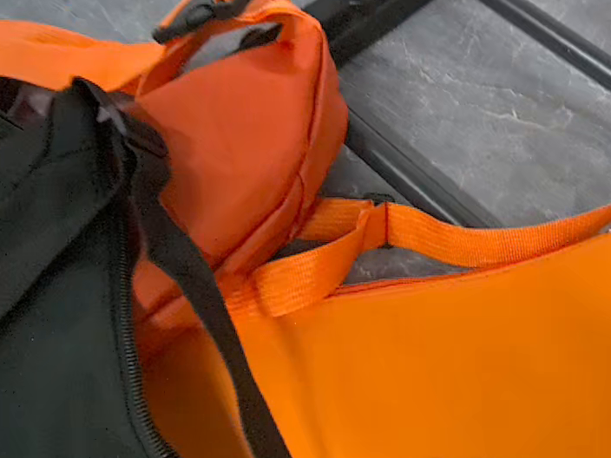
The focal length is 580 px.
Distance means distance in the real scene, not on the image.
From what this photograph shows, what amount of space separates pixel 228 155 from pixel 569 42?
24.3 centimetres

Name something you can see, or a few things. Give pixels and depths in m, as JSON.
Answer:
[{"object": "flat orange bag", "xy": [460, 353], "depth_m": 0.270}]

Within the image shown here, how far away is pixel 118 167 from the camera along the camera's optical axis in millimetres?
306

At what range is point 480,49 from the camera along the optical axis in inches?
16.30

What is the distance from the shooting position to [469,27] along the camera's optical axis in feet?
1.400

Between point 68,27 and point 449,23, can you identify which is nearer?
point 449,23

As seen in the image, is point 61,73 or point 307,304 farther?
point 61,73

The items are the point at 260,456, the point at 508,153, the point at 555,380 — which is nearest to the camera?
the point at 555,380

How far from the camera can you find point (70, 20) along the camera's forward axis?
482mm

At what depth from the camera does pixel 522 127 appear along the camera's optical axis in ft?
1.237

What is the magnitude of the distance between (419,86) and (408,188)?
10.7cm

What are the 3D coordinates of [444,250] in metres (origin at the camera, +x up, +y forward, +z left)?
(-0.011, 0.314, -0.077)

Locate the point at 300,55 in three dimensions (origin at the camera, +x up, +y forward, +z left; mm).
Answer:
(90, 326, 0)

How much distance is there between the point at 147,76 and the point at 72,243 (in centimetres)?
11.1

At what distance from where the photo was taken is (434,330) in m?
0.280

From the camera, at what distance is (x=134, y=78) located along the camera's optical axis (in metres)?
0.397

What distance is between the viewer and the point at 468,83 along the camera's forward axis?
40.2 cm

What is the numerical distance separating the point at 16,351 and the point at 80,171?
0.247ft
